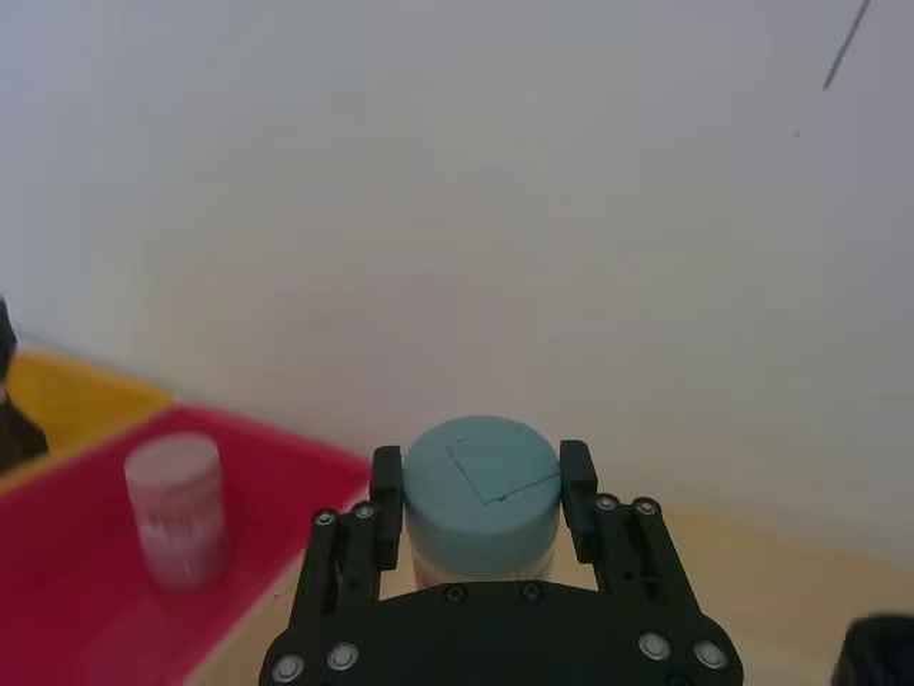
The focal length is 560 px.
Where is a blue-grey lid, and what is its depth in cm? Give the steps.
Location: (481, 479)
Edge pixels: (406, 503), (558, 494)
Apparent size = sqrt((558 - 406)**2 + (503 - 494)**2) = 152 px
Physical size ~ 4.3 cm
Depth = focal length * physical size / apparent size = 560 * 4.3 / 152 = 15.8 cm
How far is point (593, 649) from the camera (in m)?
0.099
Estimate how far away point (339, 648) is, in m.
0.101
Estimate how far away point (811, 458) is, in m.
0.331
